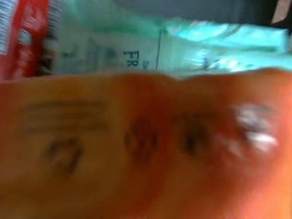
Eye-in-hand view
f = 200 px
Question: Give me the range from the camera to pixel [3, 67]. Roughly is fine. Answer in a sentence.
Answer: Pixel [3, 67] has a depth from the camera of 11 cm.

Question: From the camera, how far is pixel [3, 21]? Roughly is fine. Answer in a sentence.
Answer: Pixel [3, 21] lies at roughly 11 cm from the camera.

Question: Does pixel [207, 12] or pixel [26, 12] sit farther from the camera? Answer in a sentence.
Answer: Seen from the camera, of pixel [207, 12] and pixel [26, 12] the further one is pixel [207, 12].

Question: Estimate the distance from the camera to pixel [8, 77]. Roughly is fine. Answer in a sentence.
Answer: From the viewpoint of this photo, pixel [8, 77] is 11 cm away.

Question: please estimate depth for pixel [41, 37]
Roughly is fine. Answer in a sentence.
Answer: The distance from the camera to pixel [41, 37] is 12 cm.

Question: How far off is pixel [26, 75] from whoever took this picture? Roughly is fine. Answer in a sentence.
Answer: Relative to the camera, pixel [26, 75] sits at a depth of 12 cm.

